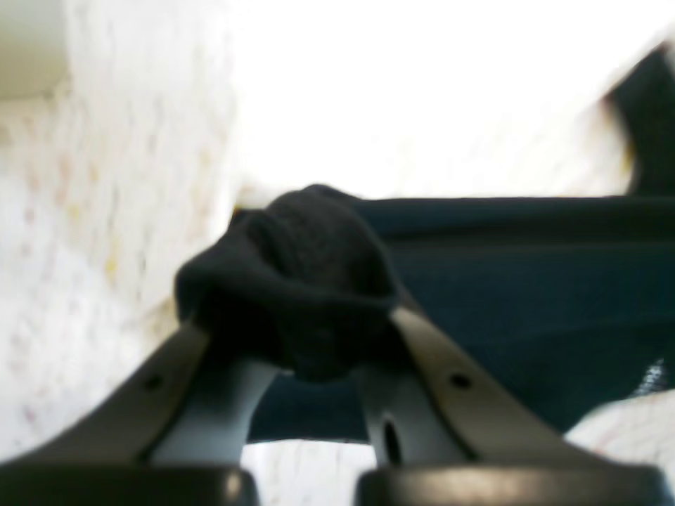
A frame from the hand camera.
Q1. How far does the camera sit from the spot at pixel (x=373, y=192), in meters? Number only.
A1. 0.292

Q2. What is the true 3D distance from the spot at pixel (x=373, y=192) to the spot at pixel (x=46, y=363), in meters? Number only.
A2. 0.269

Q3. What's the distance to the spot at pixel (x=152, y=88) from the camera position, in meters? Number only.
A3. 0.285

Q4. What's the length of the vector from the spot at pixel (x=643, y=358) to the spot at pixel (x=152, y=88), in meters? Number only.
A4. 0.416

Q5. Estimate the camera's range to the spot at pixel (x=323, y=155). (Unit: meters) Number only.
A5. 0.292

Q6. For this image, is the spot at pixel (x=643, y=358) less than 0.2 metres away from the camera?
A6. No

